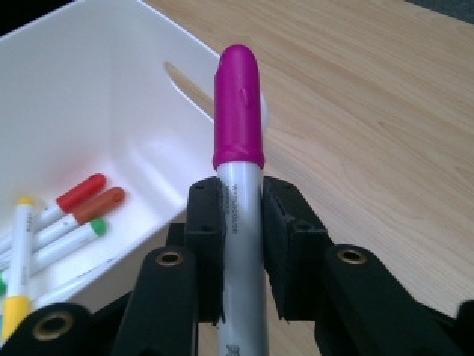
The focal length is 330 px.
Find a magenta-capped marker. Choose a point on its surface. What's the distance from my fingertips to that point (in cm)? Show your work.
Where the fingertips would meet: at (238, 200), depth: about 11.2 cm
Magenta-capped marker: at (237, 116), depth: about 11.0 cm
Forward = object depth - fingertip depth = 11.0 - 11.2 = -0.2 cm
Right of the fingertips: about 0.0 cm
Down from the fingertips: about -2.8 cm
Straight-line distance = sqrt(forward^2 + right^2 + down^2) = sqrt((-0.2)^2 + 0.0^2 + (-2.8)^2) = 2.8 cm
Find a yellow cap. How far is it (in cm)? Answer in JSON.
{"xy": [15, 308], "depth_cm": 24.0}
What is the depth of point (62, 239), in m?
0.280
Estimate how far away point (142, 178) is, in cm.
31.0
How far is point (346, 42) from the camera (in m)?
0.376
